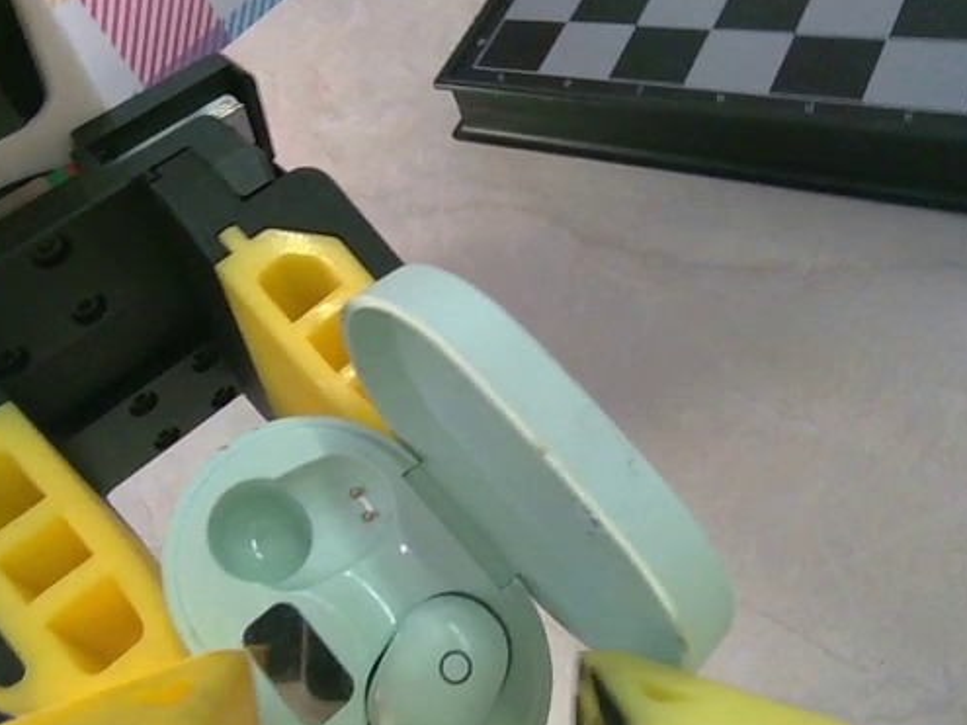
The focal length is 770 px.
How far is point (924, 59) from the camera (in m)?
0.336
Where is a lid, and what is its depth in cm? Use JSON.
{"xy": [579, 516], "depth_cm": 7.7}
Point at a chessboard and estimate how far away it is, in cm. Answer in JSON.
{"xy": [891, 38], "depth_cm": 34.7}
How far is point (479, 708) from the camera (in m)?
0.096
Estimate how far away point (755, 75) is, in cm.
36.3
